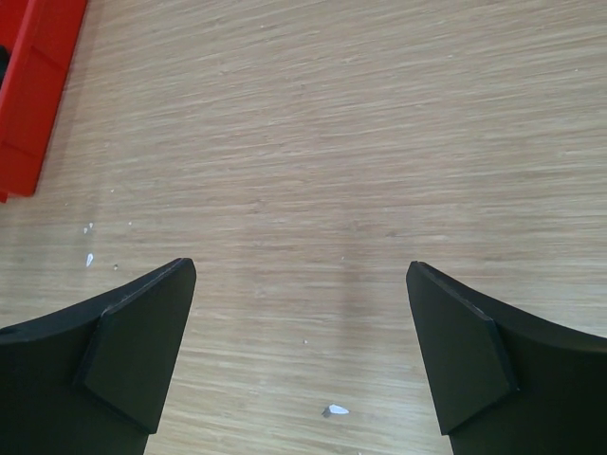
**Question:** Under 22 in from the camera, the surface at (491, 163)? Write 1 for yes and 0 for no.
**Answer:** 1

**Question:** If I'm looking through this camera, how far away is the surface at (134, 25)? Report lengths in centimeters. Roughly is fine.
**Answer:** Roughly 54 cm

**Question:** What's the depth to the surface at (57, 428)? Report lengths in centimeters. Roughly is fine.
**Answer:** Roughly 7 cm

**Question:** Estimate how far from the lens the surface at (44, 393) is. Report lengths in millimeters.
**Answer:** Roughly 66 mm

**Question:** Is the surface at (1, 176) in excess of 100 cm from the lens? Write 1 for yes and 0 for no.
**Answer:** 0

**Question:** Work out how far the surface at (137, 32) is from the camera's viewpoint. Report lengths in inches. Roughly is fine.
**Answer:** Roughly 21 in

